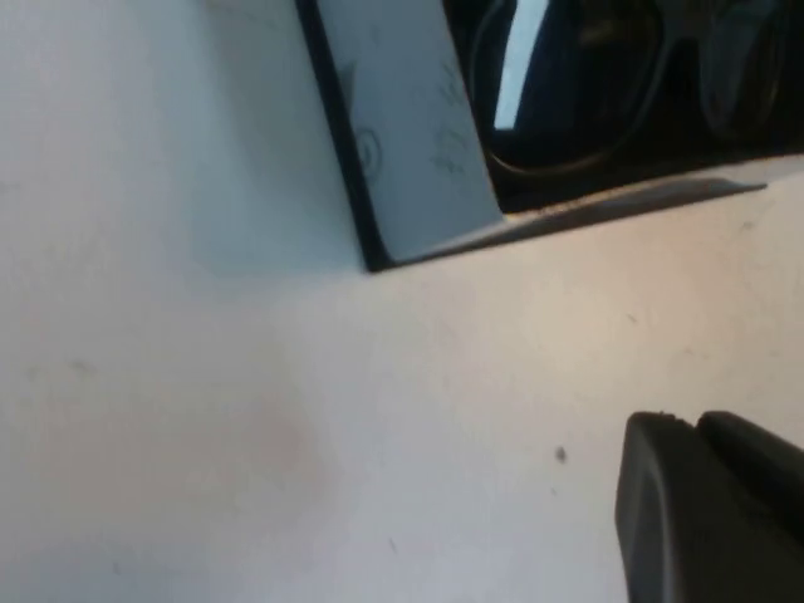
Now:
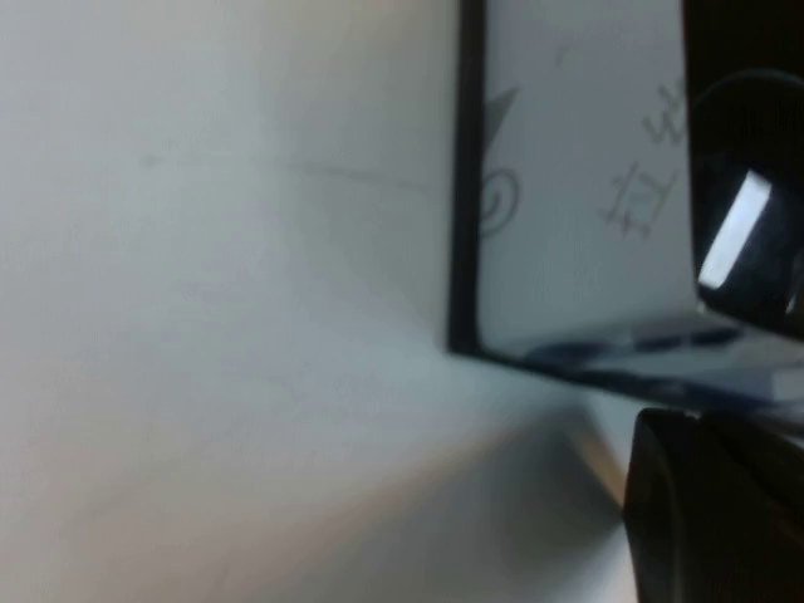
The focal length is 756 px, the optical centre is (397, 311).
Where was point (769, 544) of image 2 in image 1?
on the gripper
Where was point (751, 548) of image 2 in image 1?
on the gripper
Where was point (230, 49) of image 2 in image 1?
out of view
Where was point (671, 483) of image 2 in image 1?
on the gripper
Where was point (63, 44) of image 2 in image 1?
out of view
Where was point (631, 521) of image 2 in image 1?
on the gripper
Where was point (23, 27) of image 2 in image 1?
out of view
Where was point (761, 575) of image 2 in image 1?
on the gripper
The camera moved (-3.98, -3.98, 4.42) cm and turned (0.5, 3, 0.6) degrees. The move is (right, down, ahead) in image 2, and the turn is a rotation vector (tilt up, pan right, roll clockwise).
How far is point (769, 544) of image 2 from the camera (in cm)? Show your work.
Match in image 1: it moves with the camera, so can't triangulate
Depth ≈ 7.7 cm
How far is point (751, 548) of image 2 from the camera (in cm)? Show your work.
Match in image 1: it moves with the camera, so can't triangulate
Depth ≈ 7.6 cm
